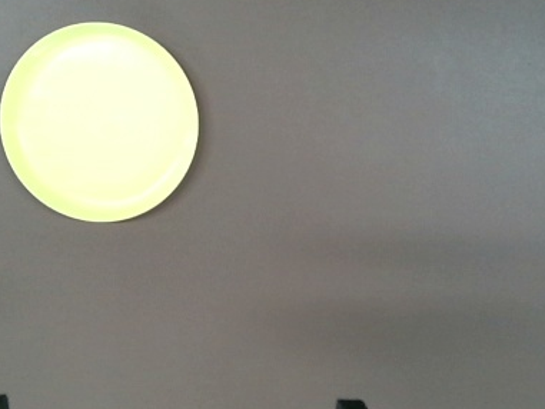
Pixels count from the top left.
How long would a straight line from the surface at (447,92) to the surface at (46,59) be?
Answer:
Best guess: 15.1 inches.
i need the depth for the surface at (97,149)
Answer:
I'd say 20.4 inches.
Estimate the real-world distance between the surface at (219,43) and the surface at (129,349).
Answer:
Straight line: 12.5 inches.
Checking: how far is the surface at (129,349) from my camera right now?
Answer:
Estimated at 21.9 inches.
